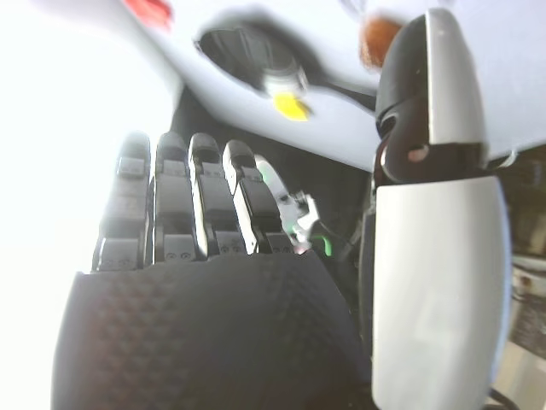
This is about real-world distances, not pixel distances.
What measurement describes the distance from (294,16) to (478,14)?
0.550 feet

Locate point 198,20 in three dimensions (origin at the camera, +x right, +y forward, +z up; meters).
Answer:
(-0.100, 0.344, 0.261)

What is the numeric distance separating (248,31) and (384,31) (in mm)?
156

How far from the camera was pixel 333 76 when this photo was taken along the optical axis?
360 mm

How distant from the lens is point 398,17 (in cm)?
23.3

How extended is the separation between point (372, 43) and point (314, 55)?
94 millimetres

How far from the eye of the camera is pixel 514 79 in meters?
0.249

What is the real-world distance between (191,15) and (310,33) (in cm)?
16.4

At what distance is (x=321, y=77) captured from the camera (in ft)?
1.221

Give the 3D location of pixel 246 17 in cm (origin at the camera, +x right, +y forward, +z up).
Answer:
(-3.2, 30.6, 23.5)

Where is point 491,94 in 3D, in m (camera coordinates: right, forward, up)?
(0.238, 0.283, 0.138)

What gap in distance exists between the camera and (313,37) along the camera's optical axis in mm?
298

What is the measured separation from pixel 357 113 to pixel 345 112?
0.023 metres

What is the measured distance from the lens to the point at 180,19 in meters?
0.356

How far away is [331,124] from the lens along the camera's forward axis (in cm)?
53.4

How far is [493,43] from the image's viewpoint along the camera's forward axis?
0.220m

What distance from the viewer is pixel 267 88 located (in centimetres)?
42.4
